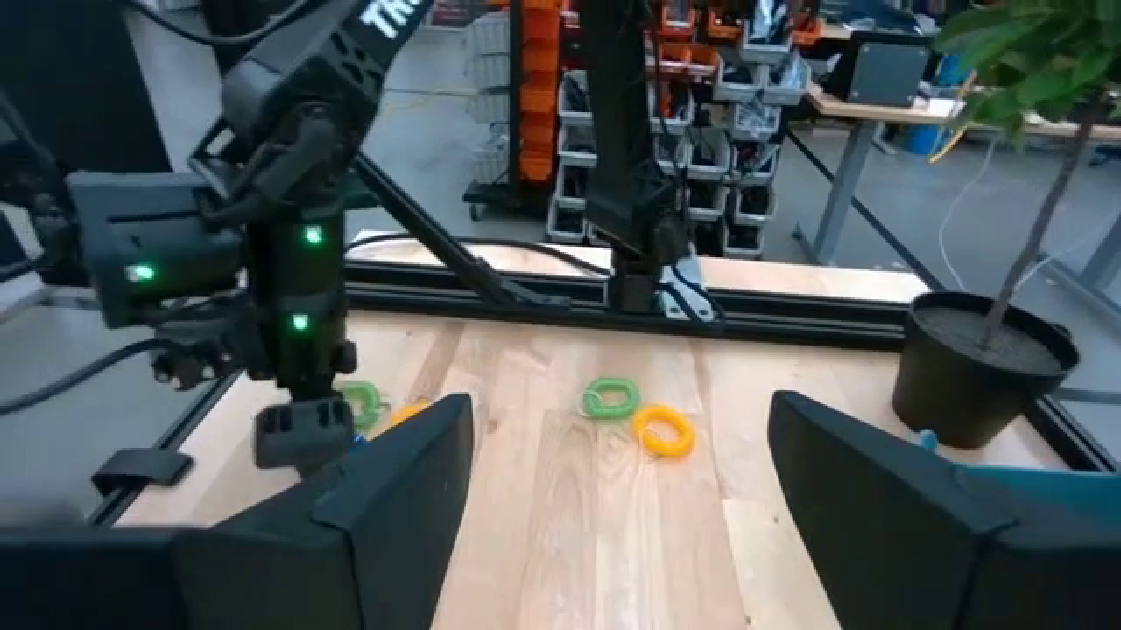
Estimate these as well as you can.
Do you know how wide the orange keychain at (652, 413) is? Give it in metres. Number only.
0.050
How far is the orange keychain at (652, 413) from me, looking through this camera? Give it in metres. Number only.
0.489
